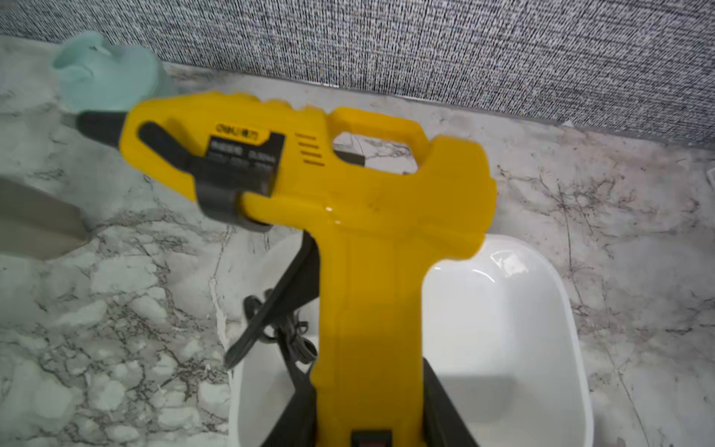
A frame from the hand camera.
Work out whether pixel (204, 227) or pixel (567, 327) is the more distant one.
pixel (204, 227)
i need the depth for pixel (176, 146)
75 mm
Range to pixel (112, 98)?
171 mm
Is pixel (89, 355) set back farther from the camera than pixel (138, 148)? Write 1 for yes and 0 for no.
1
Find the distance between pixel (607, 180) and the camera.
294 mm
